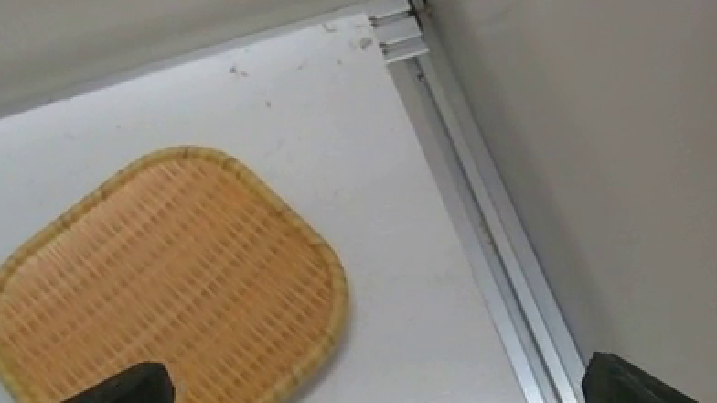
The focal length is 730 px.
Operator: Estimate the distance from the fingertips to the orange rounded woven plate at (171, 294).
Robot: Around 34.1 cm
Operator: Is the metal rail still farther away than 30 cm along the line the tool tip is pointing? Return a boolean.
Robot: False
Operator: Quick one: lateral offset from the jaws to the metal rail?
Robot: 7.6 cm right
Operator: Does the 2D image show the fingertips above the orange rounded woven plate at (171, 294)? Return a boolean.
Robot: False
